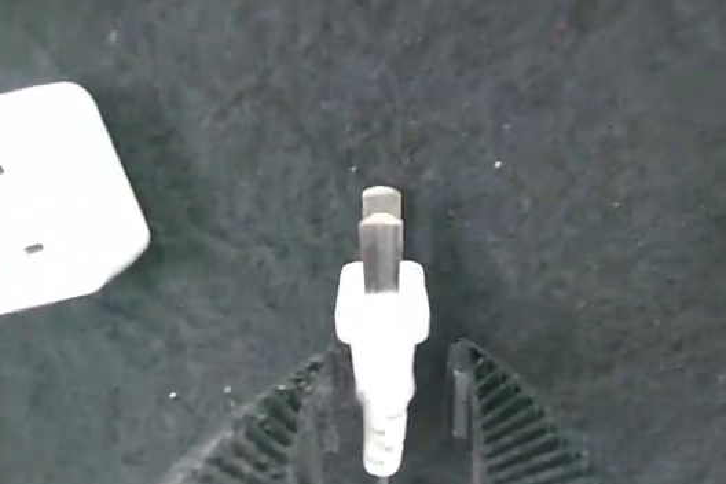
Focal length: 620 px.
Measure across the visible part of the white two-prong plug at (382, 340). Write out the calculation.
Real span ~ 5.4 cm
Edges: (382, 186), (382, 476)
Span in pixels = 476 - 186 = 290 px
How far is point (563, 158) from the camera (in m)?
0.106
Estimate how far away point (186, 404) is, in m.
0.129
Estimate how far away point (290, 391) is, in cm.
11.1
